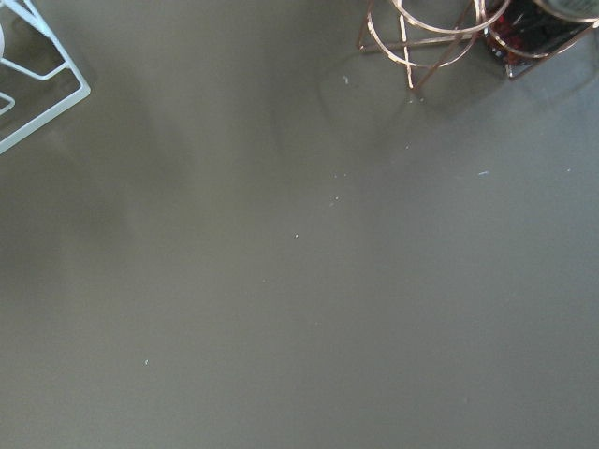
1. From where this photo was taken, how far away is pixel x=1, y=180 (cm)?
37.9
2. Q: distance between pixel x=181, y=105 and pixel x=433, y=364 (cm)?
31.7
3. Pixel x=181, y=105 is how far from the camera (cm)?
38.2
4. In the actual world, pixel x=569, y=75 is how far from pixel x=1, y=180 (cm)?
51.1
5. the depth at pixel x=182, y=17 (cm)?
38.4
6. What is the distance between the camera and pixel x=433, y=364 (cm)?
38.1
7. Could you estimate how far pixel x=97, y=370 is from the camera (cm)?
37.8
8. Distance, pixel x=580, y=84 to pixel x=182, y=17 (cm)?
35.9
